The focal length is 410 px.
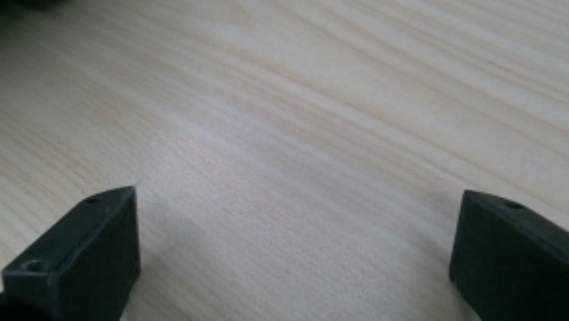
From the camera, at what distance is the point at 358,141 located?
12.5cm

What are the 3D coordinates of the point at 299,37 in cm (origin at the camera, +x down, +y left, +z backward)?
(-4.3, -0.5, -14.7)

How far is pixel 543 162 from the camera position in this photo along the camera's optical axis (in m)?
0.125

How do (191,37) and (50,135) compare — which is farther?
(191,37)

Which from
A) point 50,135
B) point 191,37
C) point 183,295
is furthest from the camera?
point 191,37

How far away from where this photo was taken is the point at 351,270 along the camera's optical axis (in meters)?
0.104

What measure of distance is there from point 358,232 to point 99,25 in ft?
0.376

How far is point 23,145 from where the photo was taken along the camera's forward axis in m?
0.118

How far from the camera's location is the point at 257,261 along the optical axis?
0.341ft

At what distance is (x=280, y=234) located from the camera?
0.108 m

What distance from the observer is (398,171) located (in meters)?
0.121

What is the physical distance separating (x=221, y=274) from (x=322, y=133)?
0.052 m

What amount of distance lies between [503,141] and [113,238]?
0.370 ft

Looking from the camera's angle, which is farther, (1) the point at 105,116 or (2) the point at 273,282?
(1) the point at 105,116

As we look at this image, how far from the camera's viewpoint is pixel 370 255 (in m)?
0.107

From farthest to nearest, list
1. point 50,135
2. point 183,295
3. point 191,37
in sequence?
point 191,37 → point 50,135 → point 183,295

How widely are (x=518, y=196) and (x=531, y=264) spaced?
5.3 cm

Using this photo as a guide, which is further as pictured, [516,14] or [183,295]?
[516,14]

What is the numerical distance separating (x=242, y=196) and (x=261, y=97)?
0.116 ft

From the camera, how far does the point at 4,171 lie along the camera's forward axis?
11.2cm

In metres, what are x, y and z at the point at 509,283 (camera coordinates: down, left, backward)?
(0.022, -0.040, -0.076)

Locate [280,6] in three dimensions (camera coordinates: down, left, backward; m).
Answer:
(-0.057, 0.002, -0.155)

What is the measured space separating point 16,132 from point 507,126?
5.89 inches
